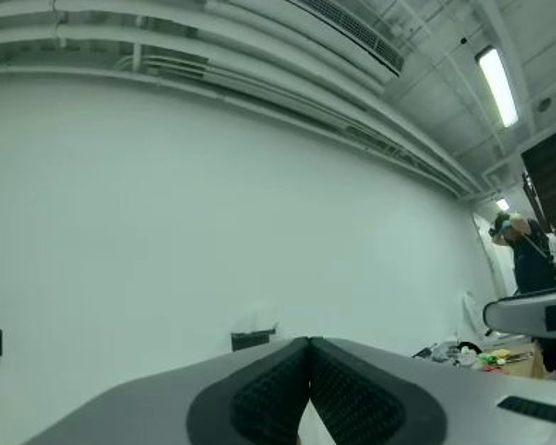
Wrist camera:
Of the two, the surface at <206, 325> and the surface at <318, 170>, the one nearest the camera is the surface at <206, 325>.
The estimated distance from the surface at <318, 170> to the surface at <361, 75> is 0.85 m.
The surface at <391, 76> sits 1.45 m from the camera.
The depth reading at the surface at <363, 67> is 1.43 m.
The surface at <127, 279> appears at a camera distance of 0.85 m.
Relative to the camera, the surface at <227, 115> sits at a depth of 1.49 m.
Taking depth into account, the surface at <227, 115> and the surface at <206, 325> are 1.38 m apart.
